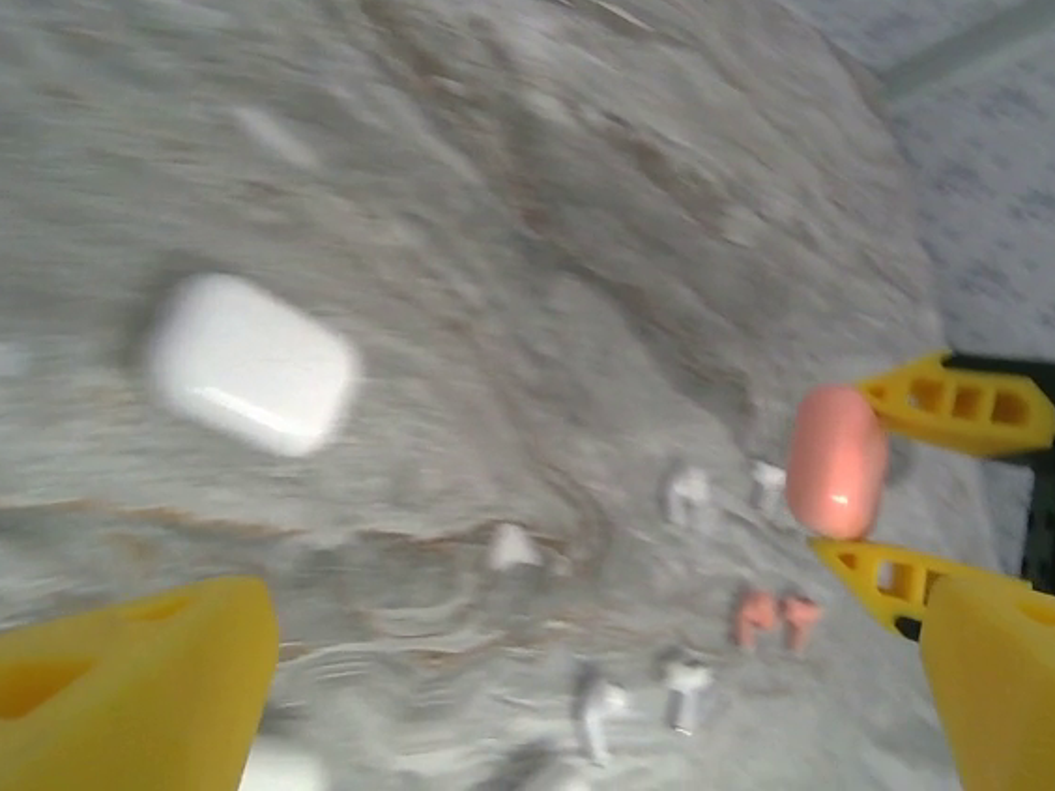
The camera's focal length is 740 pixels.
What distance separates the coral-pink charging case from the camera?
221 mm

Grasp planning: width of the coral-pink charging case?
32 mm

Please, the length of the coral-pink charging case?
46 mm

